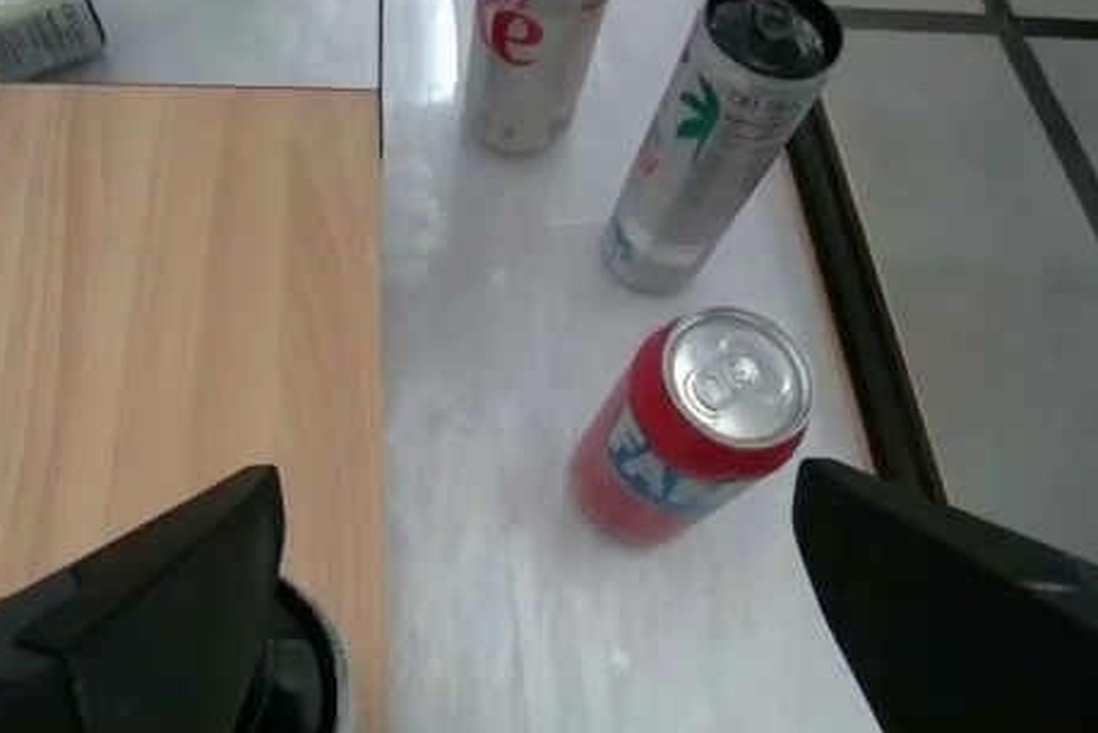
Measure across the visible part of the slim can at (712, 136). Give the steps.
Actual size ≈ 5.3 cm
Endpoints: (657, 111), (770, 163)
Size in the image = √((770 − 657)² + (163 − 111)²) = 124 px
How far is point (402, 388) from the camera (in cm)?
39.0
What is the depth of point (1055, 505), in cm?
133.2
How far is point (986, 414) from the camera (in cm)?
139.3
